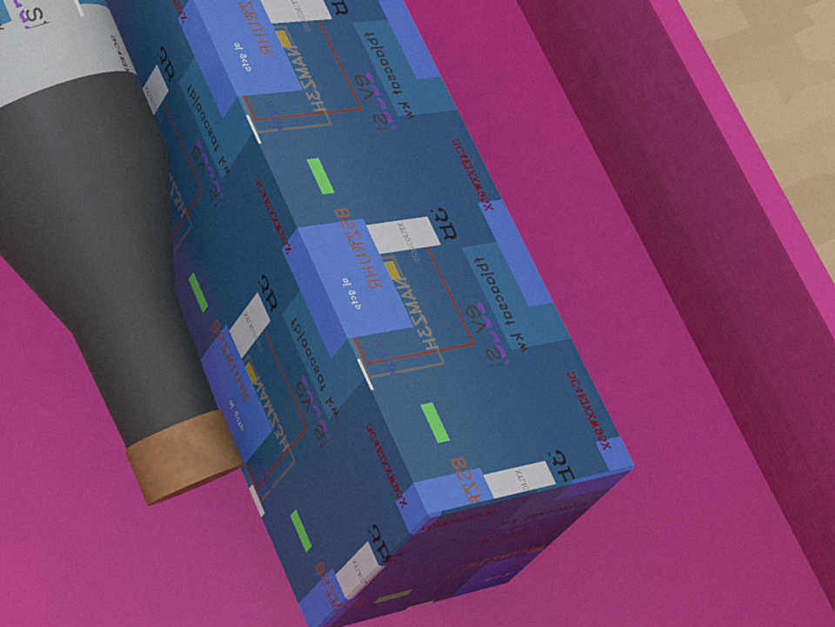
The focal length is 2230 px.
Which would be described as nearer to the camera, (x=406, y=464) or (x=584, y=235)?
(x=406, y=464)

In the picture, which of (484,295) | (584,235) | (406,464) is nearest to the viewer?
(406,464)

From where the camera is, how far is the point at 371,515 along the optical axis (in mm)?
596

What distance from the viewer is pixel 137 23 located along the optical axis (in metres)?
0.661

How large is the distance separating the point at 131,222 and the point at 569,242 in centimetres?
15.6

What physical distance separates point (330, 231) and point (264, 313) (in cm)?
3.3

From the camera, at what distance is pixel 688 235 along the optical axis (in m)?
0.663

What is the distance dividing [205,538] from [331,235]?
118 mm

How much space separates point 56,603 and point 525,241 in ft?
0.610

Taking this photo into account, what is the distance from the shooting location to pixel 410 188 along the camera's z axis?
633mm

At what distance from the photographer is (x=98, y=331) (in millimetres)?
628

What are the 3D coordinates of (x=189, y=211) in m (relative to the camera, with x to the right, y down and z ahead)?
(-0.067, -0.030, 0.652)

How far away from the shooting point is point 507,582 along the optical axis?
669 mm

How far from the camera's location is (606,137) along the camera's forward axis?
0.707 metres

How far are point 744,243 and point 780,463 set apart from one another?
0.081 metres

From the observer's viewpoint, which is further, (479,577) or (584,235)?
(584,235)

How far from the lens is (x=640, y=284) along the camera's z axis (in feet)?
2.325

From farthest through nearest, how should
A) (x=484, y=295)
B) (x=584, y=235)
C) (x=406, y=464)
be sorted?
(x=584, y=235)
(x=484, y=295)
(x=406, y=464)

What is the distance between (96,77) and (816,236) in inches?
9.47

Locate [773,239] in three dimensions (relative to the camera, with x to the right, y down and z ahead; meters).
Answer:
(0.094, -0.020, 0.591)

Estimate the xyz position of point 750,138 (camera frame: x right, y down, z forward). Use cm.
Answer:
(8.9, -4.7, 59.8)

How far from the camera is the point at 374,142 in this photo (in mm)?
636
